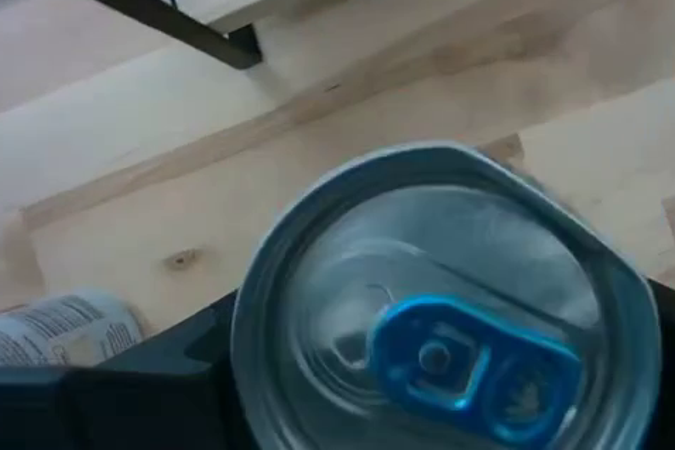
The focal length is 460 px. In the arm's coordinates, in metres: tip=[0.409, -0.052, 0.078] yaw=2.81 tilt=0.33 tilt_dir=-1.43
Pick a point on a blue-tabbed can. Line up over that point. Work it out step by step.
Blue-tabbed can: pixel (445, 330)
Going straight down, the gripper lands at: (451, 271)
Offset right in the picture ≈ 0.003 m
Offset up in the picture ≈ 0.002 m
Picture right, in the arm's axes = (cos(yaw), sin(yaw)) = (cos(2.81), sin(2.81)) = (-0.946, 0.326)
Picture up, in the arm's axes = (-sin(yaw), cos(yaw)) = (-0.326, -0.946)
Move = offset right * picture right + offset up * picture up = 0.003 * (-0.946, 0.326) + 0.002 * (-0.326, -0.946) = (-0.003, -0.001) m
Goal = tip + move = (0.409, -0.052) + (-0.003, -0.001) = (0.406, -0.053) m
Distance to move = sqrt((-0.003)^2 + (-0.001)^2) = 0.003 m
Lined up to begin with (within 0.02 m)? 0.003 < 0.02, so yes
